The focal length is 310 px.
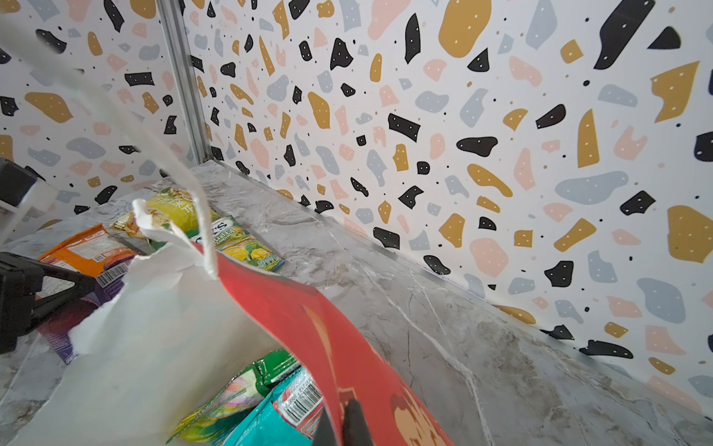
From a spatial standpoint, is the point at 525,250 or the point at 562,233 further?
the point at 525,250

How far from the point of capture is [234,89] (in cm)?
63.7

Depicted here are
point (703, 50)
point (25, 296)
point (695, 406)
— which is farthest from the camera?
point (695, 406)

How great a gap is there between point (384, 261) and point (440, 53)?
0.294 m

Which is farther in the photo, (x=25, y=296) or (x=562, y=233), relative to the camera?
(x=562, y=233)

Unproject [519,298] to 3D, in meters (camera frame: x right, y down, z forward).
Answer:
(0.247, 0.109, 0.480)

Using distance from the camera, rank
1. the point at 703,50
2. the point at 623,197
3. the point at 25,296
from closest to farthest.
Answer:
the point at 25,296
the point at 703,50
the point at 623,197

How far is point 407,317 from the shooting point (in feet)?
1.462

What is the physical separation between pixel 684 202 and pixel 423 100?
0.976 feet

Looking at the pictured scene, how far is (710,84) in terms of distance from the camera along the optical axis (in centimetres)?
29.3

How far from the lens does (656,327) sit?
0.391 metres

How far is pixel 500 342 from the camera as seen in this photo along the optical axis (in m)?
0.430

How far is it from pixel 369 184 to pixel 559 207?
27.7 cm

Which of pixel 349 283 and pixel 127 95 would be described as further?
pixel 127 95

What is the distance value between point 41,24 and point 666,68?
0.829 meters

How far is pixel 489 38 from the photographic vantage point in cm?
36.9

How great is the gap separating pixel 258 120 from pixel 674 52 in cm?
59.3

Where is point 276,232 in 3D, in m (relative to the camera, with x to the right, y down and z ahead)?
(-0.149, 0.017, 0.564)

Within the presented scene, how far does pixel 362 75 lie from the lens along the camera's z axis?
0.472 metres

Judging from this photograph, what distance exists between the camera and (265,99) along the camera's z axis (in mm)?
599

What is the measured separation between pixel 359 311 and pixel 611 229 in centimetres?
32.3

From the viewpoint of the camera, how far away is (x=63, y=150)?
0.561 meters

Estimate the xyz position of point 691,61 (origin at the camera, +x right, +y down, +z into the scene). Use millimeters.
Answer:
(292, -131, 294)
